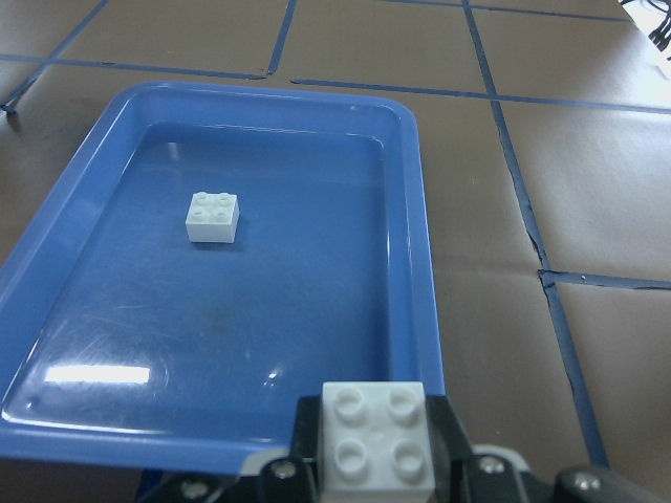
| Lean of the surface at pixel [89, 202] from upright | 16° |
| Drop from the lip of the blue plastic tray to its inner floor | 3.3 cm |
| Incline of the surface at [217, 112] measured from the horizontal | 74° |
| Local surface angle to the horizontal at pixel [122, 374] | 0° |
